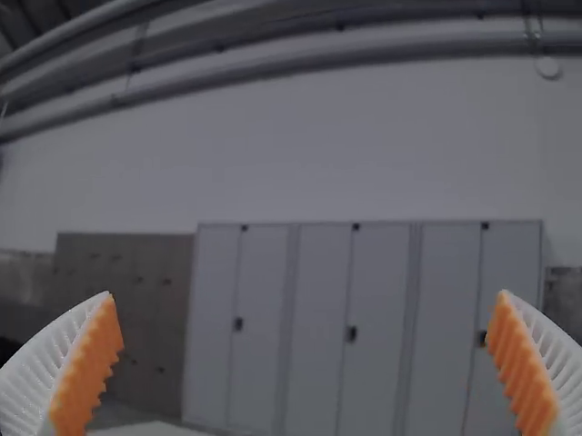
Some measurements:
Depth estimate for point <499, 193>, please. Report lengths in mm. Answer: Roughly 3920 millimetres
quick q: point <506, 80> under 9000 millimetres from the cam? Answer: Yes
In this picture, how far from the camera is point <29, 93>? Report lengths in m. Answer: Roughly 7.169 metres
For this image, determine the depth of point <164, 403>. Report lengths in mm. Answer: Roughly 4335 millimetres
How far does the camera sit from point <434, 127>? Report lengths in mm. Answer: Roughly 4284 millimetres
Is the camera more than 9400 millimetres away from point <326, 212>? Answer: No
